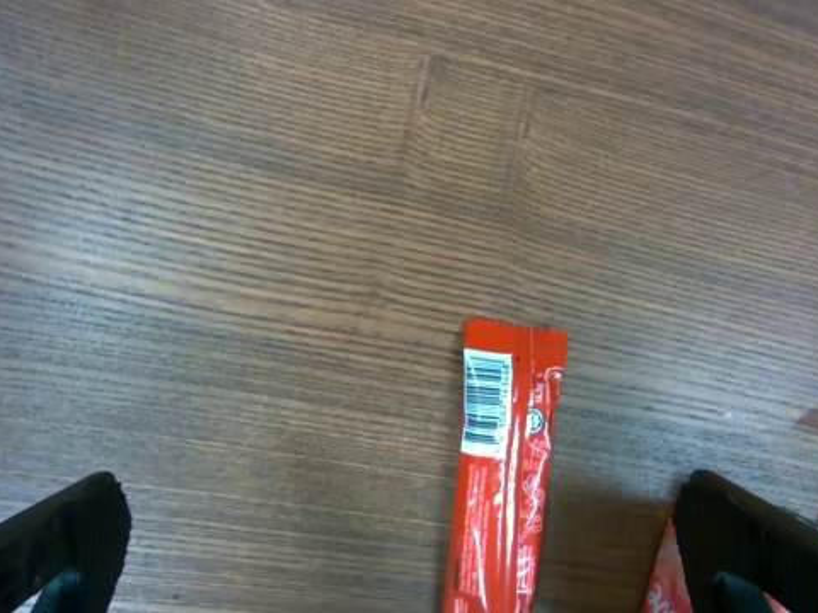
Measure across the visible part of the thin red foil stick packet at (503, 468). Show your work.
True size ≈ 2.9 cm
Edges: (460, 465), (549, 472)
Size in pixels = √((549 − 460)² + (472 − 465)²) = 89 px
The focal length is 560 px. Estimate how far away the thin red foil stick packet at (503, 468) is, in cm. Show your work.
Distance = focal length × true size ÷ size in pixels = 560 × 2.9 ÷ 89 = 18.2 cm
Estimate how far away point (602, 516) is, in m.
0.19
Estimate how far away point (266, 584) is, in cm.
16.8
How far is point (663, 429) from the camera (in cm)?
19.3
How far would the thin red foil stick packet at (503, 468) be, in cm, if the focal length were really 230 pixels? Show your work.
Distance = focal length × true size ÷ size in pixels = 230 × 2.9 ÷ 89 = 7.5 cm
